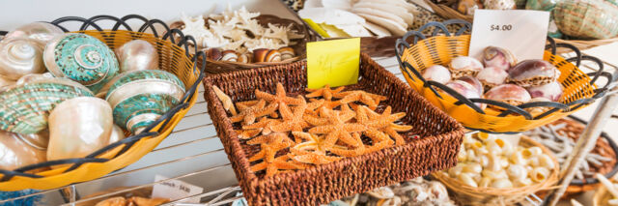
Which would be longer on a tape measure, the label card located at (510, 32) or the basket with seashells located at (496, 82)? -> The basket with seashells.
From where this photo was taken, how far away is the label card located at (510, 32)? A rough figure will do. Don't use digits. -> Fifty-nine centimetres.
